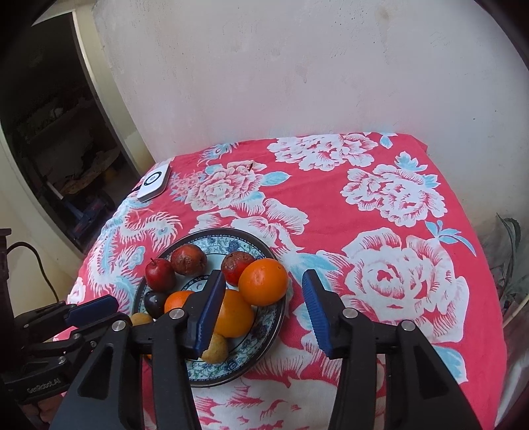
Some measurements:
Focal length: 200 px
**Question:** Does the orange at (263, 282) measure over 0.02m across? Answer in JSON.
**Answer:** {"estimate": true}

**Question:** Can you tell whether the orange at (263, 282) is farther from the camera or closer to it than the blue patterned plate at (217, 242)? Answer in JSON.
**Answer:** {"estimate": "closer"}

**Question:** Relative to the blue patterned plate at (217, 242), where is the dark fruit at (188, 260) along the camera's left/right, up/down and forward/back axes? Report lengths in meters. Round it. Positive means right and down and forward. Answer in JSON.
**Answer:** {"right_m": -0.02, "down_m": 0.01, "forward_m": -0.03}

